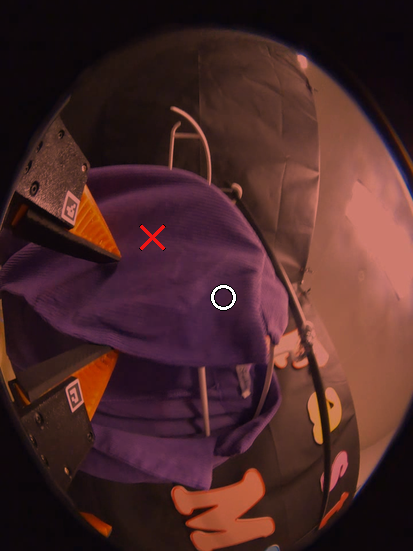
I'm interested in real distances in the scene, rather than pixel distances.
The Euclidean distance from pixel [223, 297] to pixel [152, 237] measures 7.8 centimeters.
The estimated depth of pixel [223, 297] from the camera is 13.0 centimeters.
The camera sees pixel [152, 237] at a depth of 13.8 centimeters.
